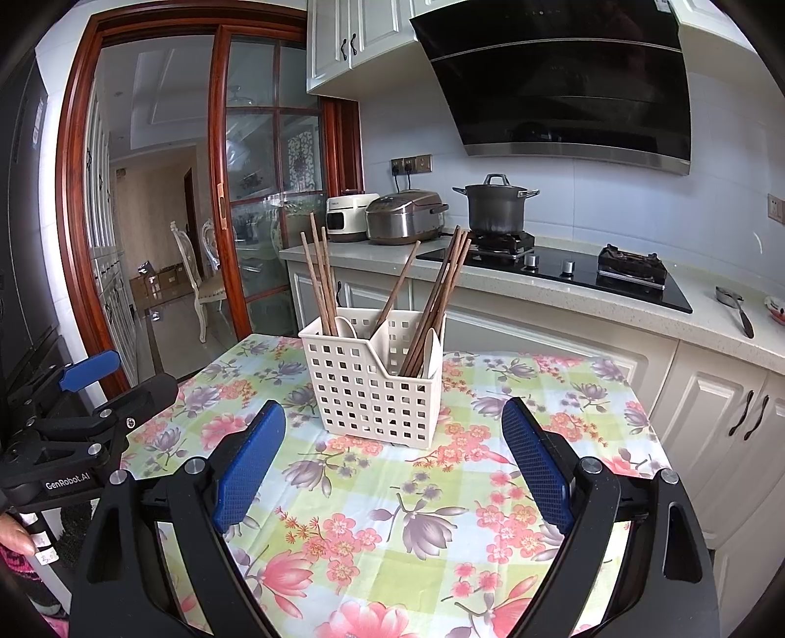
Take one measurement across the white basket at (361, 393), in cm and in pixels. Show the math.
Actual span ≈ 16.1 cm
Opposite edges: (367, 438), (372, 309)
Apparent span = √((372 - 367)² + (438 - 309)²) = 129 px
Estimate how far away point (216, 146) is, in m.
1.041
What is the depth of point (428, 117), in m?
1.220
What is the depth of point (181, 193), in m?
4.283
